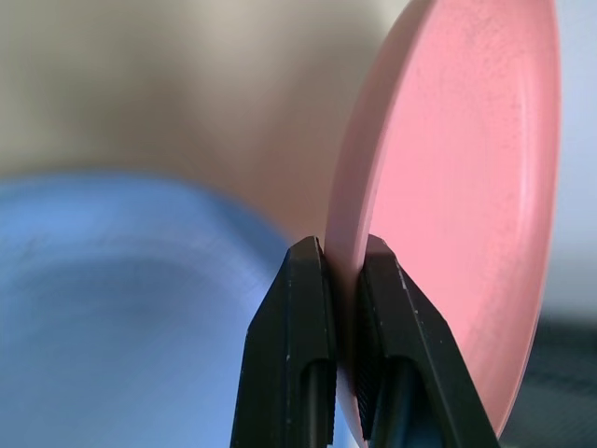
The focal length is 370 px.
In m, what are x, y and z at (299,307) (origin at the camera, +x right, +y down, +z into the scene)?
(0.001, 0.015, 0.066)

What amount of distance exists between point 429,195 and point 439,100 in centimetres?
3.5

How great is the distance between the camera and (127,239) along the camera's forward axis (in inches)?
5.17

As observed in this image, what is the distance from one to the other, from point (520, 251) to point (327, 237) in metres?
0.187

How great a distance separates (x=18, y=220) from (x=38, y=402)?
0.183 ft

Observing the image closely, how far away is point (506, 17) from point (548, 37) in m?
0.037

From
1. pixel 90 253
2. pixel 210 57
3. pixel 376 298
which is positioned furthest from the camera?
pixel 210 57

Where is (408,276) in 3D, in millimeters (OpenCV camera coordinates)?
(23, 11, 73)

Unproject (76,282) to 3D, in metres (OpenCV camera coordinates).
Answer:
(-0.071, 0.019, 0.120)

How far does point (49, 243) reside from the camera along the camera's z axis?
4.57 inches

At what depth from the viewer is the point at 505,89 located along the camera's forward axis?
0.565ft

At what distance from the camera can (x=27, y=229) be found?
0.113 metres

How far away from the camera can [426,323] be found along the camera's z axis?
0.066 m

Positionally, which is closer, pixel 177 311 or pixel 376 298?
pixel 376 298

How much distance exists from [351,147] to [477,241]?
137 millimetres

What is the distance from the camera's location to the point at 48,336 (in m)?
0.113

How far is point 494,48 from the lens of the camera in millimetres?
153

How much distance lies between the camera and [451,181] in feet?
0.505

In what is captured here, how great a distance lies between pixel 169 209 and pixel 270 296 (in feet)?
0.282

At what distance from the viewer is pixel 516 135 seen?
0.196m

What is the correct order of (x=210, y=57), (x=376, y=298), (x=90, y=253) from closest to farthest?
(x=376, y=298)
(x=90, y=253)
(x=210, y=57)

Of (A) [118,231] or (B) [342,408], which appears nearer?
(B) [342,408]

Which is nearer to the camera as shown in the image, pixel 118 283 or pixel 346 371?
pixel 346 371
